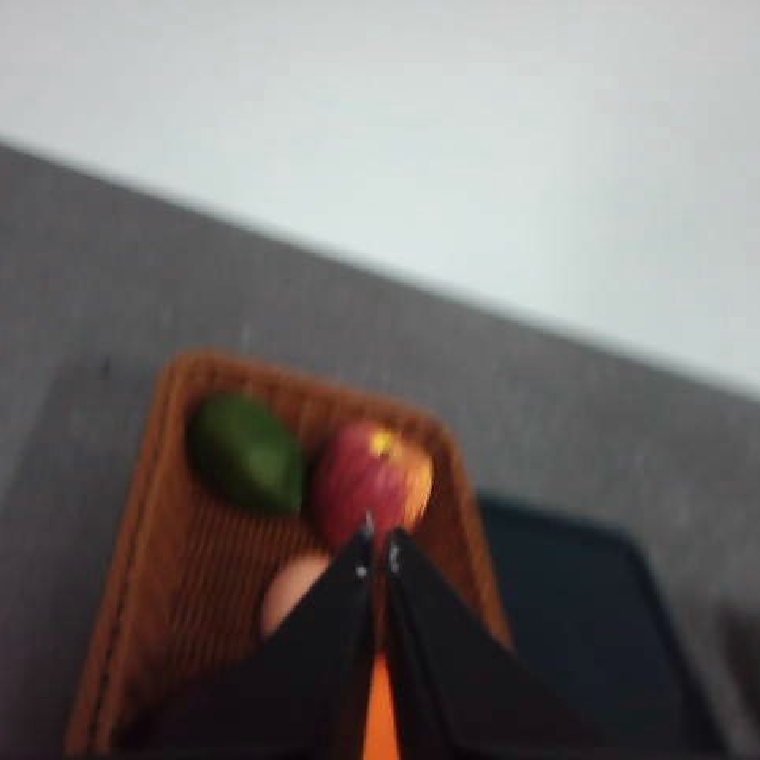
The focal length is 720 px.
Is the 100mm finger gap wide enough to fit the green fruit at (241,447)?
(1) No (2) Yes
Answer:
2
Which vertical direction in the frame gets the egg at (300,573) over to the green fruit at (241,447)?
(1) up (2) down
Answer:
1
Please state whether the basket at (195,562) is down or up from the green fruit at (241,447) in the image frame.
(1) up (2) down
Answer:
2
